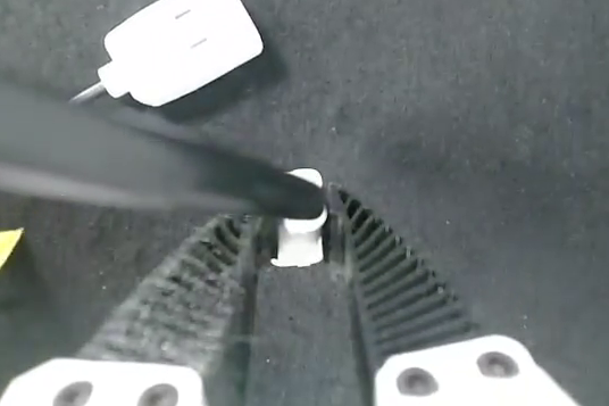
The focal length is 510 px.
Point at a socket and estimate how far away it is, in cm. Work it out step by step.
Location: (182, 40)
Endpoints: (137, 11), (184, 96)
Apparent size = sqrt((184 - 137)**2 + (96 - 11)**2) = 97 px
True size ~ 3.3 cm
Depth = focal length * true size / apparent size = 510 * 3.3 / 97 = 17.4 cm
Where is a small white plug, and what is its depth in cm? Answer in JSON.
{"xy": [298, 230], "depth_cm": 12.1}
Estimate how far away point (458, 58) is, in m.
0.200
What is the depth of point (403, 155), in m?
0.196
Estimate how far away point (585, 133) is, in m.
0.197
